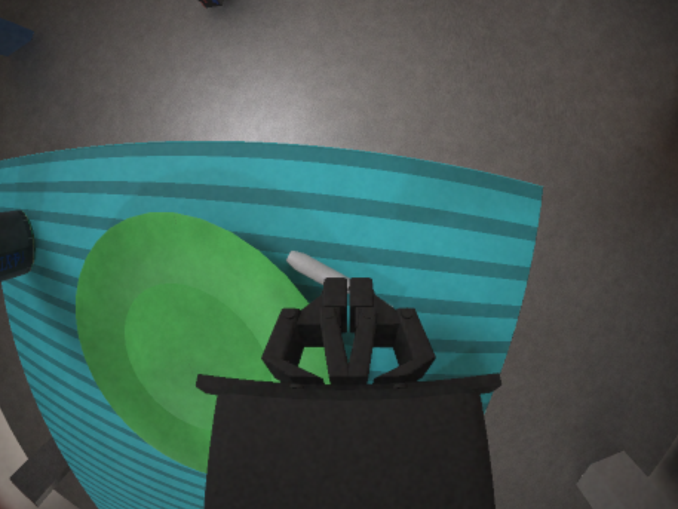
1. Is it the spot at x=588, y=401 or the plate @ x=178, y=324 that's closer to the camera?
I'd say the plate @ x=178, y=324.
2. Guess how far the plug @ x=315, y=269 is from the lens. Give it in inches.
It's 6.4in away.
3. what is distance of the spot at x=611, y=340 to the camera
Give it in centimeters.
Its depth is about 113.0cm.
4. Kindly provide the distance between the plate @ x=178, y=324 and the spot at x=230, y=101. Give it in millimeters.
Around 1102mm.
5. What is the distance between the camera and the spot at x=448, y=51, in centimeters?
93.3cm or so.
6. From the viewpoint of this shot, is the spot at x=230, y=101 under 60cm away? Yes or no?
No
